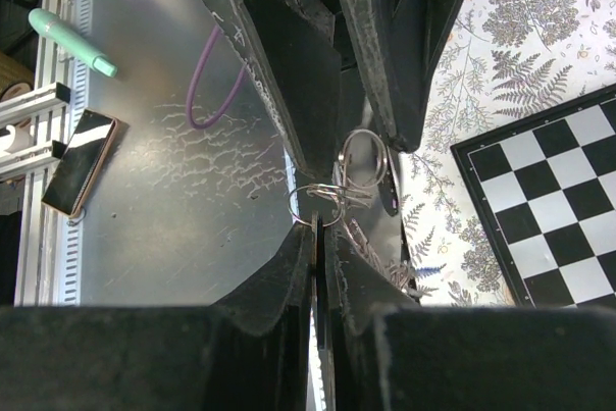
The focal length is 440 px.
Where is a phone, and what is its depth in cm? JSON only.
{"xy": [74, 173], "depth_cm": 67.4}
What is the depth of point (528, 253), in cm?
44.1
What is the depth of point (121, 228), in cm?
63.1
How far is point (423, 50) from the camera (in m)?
0.144
